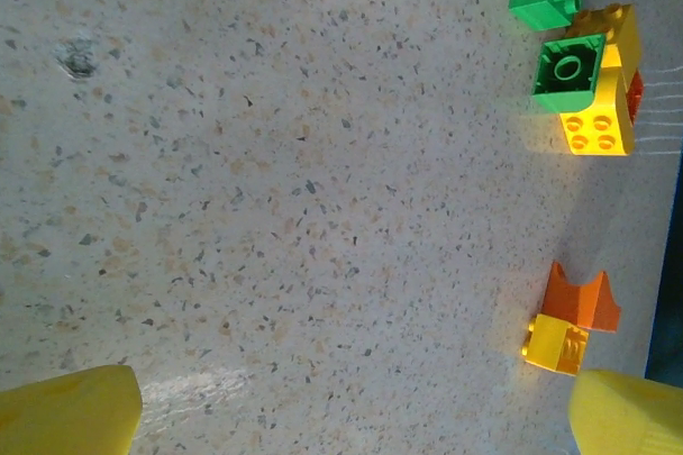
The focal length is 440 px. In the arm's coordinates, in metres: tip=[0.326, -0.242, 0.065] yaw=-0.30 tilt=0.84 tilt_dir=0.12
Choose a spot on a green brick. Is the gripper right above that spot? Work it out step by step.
Green brick: pixel (567, 67)
Going straight down, the gripper lands at: (226, 324)
Error right in the image ≈ 0.200 m
Error up in the image ≈ 0.097 m
Image right, in the arm's axes = (cos(yaw), sin(yaw)) = (cos(-0.30), sin(-0.30)) = (0.955, -0.296)
Image up, in the arm's axes = (-sin(yaw), cos(yaw)) = (0.296, 0.955)
Move = error right × image right + error up × image up = 0.200 × (0.955, -0.296) + 0.097 × (0.296, 0.955) = (0.220, 0.033) m
Target = tip + move = (0.326, -0.242) + (0.220, 0.033) = (0.546, -0.209) m
Length of the move = √(0.220² + 0.033²) = 0.222 m
Lined up (within 0.02 m)? 0.222 ≥ 0.02, so no
